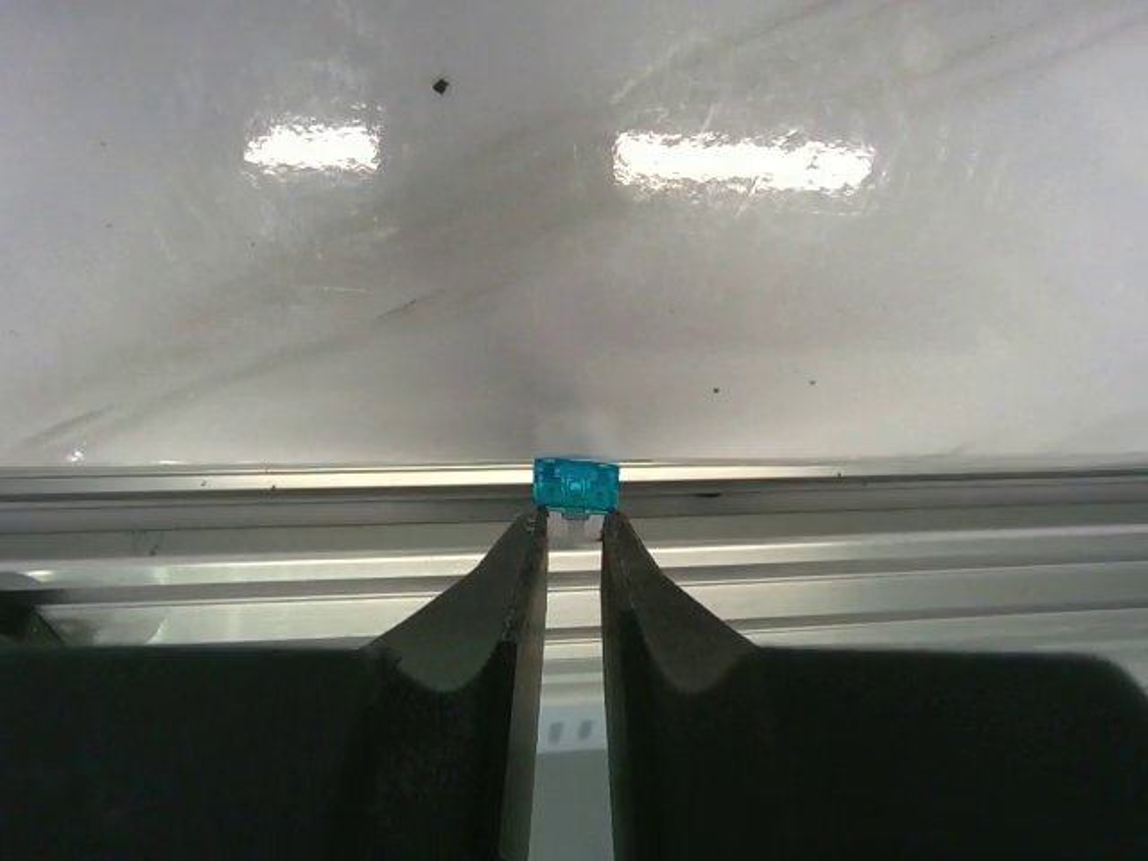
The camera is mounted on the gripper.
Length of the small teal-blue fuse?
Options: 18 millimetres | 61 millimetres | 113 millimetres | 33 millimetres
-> 18 millimetres
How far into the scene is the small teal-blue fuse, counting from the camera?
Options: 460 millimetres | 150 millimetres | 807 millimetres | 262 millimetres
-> 150 millimetres
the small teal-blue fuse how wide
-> 12 millimetres
